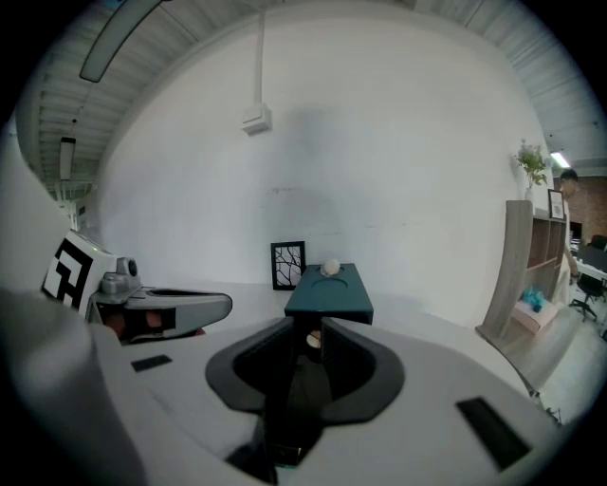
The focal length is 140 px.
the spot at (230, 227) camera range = 0.477 m
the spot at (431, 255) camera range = 0.374 m
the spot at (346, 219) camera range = 0.406 m
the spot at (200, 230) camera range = 0.505 m
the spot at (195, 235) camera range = 0.514 m
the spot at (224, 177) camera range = 0.448 m
